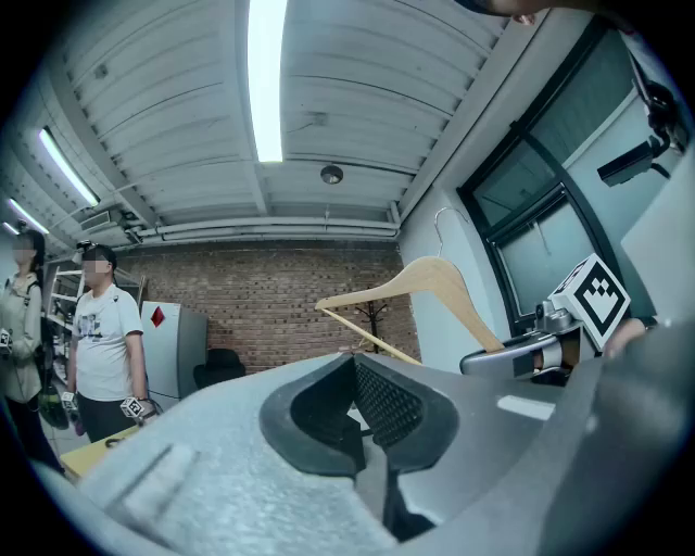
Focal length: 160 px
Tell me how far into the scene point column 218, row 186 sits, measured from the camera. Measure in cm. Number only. 142
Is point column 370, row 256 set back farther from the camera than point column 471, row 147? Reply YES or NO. YES
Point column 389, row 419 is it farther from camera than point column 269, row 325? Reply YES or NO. NO
